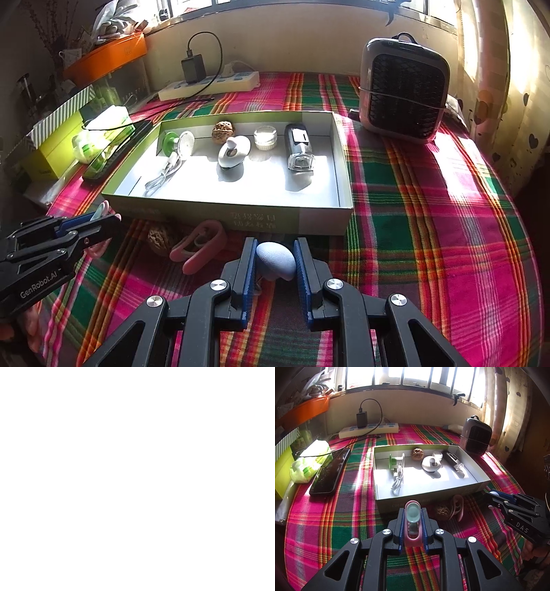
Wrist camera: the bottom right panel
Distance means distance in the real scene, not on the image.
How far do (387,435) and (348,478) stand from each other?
0.792 ft

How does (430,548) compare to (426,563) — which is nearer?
(430,548)

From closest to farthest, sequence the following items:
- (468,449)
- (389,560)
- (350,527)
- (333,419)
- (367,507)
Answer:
(389,560) → (350,527) → (367,507) → (468,449) → (333,419)

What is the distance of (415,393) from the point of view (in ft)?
1.235

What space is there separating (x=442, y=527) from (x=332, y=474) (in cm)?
24.1

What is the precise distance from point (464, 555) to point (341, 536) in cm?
15.8

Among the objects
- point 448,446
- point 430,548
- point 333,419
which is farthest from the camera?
point 333,419

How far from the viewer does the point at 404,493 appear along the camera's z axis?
0.607ft

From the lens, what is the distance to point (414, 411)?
452 millimetres

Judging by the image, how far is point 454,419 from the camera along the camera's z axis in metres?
0.511

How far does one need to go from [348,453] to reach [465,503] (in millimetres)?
304

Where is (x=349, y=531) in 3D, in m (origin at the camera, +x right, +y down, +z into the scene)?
(-0.094, 0.070, 0.127)

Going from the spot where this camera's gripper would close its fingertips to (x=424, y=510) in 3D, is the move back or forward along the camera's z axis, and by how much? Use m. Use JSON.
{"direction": "back", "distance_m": 0.020}

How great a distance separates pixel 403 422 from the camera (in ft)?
1.591

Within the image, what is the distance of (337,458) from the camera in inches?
8.68

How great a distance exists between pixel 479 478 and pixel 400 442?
0.254 meters

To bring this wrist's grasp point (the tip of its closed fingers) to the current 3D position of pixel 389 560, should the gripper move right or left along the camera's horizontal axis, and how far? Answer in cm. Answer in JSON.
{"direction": "left", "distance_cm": 3.0}

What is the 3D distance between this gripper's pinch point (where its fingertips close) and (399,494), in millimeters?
59

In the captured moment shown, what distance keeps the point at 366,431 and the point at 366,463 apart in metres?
0.205

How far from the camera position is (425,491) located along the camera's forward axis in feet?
0.641

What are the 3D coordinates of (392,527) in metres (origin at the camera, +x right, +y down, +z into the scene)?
(-0.017, 0.038, 0.084)

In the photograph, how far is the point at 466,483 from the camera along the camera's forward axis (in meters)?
0.228

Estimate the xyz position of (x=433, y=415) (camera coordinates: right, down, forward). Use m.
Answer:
(0.113, -0.372, 0.485)

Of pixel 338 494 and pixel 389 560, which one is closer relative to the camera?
pixel 389 560

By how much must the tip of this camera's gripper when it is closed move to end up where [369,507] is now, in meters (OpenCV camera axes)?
(-0.069, 0.003, 0.029)

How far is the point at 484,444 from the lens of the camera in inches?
11.42

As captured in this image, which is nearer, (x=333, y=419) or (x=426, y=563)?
(x=426, y=563)
